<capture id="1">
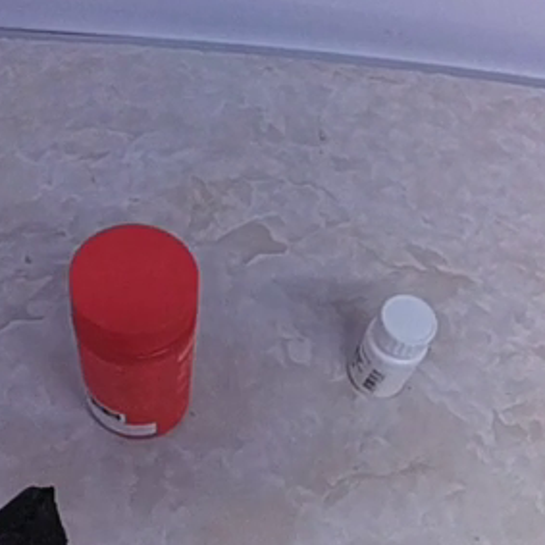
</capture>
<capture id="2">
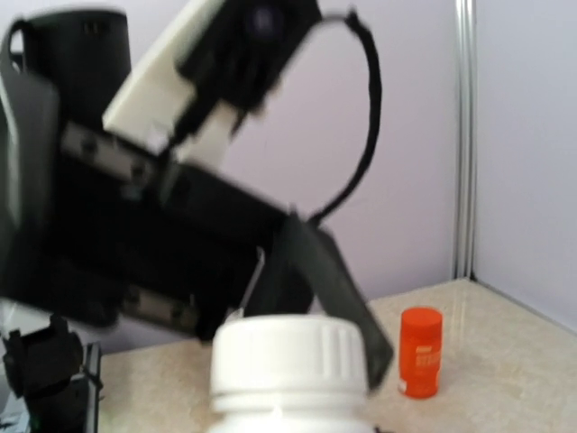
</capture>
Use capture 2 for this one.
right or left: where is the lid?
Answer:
right
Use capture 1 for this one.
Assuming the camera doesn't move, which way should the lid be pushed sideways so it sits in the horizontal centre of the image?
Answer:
right
